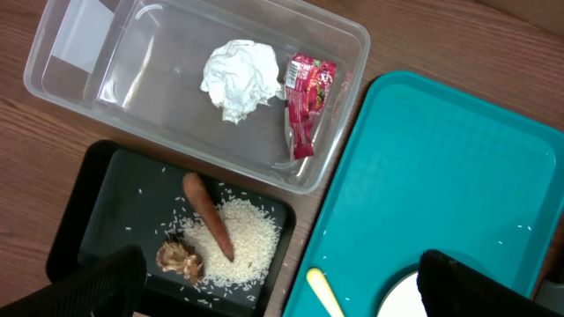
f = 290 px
**Question:** Estimate how far the rice at column 251, row 228 sits to the left or right of the gripper tips. A rough figure will do. Reply in plain English.
**Answer:** Something like 0.04 metres left.

**Question:** Along the gripper's pointing direction, how far is the fingertip plane from the teal tray at column 447, row 184? A rough figure will do. Reply in plain English.
**Answer:** Approx. 0.27 metres.

**Question:** Distance from the jaw tips to the black tray at column 108, row 207 along the approach axis? A rough figure will do. Reply in plain English.
**Answer:** 0.24 metres in the pointing direction.

**Question:** How far should you strafe to line up with the sausage? A rough figure will do. Reply in plain English.
**Answer:** Approximately 0.11 metres left.

**Question:** Tell me which way, left or right, the TCP should go for the black tray at column 108, row 207. Reply in plain English.
**Answer:** Left, no doubt.

**Question:** What is the distance between the camera and the rice at column 251, row 228? A rough figure will do. Reply in plain English.
**Answer:** 0.38 metres from the camera.

**Question:** Along the approach vector, what's the offset from the TCP to the sausage? A rough figure will do. Reply in plain English.
**Answer:** Approximately 0.23 metres.

